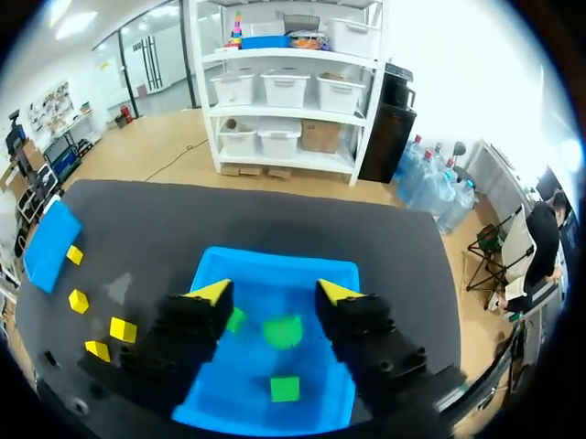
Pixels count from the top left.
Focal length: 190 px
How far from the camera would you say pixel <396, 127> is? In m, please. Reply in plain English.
Judging by eye, pixel <396, 127> is 1.10 m from the camera.
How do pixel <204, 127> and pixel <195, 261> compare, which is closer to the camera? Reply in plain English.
Comparing how far pixel <204, 127> and pixel <195, 261> are from the camera, the nearer is pixel <195, 261>.
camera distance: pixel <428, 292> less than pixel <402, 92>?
yes
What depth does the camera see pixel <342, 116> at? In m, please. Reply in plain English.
Pixel <342, 116> sits 1.06 m from the camera.
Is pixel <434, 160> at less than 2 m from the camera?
yes
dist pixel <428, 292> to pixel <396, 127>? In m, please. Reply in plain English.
From pixel <428, 292> to pixel <396, 127> it is 1.28 m.
